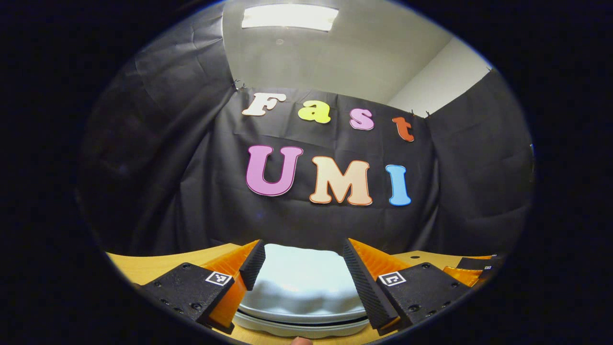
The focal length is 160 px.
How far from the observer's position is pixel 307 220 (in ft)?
2.169

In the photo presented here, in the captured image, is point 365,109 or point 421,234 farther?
point 365,109

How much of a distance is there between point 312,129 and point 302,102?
0.840 feet

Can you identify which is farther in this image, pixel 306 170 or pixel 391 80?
pixel 391 80

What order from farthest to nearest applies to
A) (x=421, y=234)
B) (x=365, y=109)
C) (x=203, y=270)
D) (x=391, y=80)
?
(x=391, y=80)
(x=365, y=109)
(x=421, y=234)
(x=203, y=270)

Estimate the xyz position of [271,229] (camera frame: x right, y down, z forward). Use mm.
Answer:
(-150, 274, 644)

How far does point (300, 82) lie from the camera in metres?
2.023

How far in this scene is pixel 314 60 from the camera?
159.6cm

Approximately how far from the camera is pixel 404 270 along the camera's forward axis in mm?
64

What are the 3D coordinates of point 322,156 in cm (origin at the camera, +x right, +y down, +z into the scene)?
(8.8, -11.1, 76.1)

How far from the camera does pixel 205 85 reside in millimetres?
703

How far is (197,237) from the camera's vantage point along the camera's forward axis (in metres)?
0.606

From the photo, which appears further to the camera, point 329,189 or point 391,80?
point 391,80

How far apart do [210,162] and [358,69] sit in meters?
2.403

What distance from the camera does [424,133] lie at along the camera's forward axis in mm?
836

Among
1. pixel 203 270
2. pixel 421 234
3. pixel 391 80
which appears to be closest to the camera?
pixel 203 270

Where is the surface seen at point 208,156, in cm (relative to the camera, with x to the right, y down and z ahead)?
(-54.4, -12.3, 73.3)

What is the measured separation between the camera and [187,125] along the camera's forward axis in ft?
2.335

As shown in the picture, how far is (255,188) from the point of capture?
0.694 meters

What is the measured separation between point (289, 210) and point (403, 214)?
590mm

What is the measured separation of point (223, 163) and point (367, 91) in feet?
8.493

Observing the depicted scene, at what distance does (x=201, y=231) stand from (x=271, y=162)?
1.850 feet

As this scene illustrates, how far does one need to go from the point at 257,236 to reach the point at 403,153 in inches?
37.83
